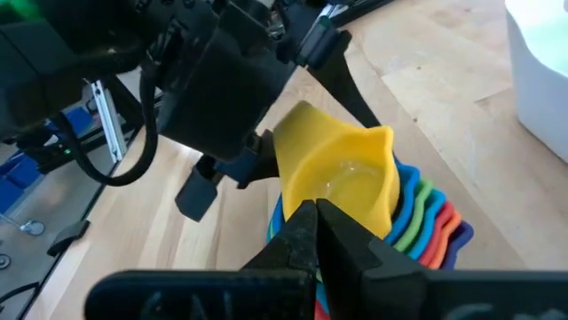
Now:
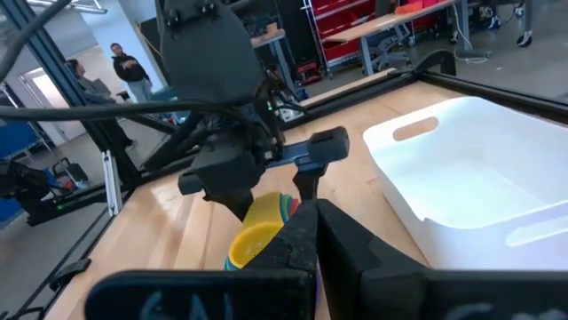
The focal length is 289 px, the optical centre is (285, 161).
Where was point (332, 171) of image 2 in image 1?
[406, 87]
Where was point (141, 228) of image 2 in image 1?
[145, 179]
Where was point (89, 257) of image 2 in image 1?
[87, 218]
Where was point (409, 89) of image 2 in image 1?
out of view
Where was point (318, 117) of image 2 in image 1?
[369, 10]
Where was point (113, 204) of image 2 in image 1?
[114, 147]
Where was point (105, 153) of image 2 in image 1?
[95, 85]
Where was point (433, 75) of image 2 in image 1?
out of view
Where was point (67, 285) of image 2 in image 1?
[64, 255]
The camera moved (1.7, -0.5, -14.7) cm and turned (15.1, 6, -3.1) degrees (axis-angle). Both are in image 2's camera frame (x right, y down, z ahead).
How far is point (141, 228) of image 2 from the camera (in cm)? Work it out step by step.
Same point in image 1: (145, 179)
Lens distortion: small
Without the rotation = (145, 179) rotated by (-15.1, -6, 3.1) degrees = (94, 253)
Disparity in x = 94 − 141 = -47 px
Pixels from centre = 94 − 285 = -191 px
Depth = (focal length × move right − pixels from centre × move ahead) / disparity = (289 × 1.7 − (-191) × (-14.7)) / (-47) = (491.3 − 2807.7) / (-47) = -2316.4 / (-47) = 49.3 cm
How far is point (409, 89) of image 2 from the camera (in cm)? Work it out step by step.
Same point in image 1: out of view, so can't triangulate
Depth ≈ 62.9 cm
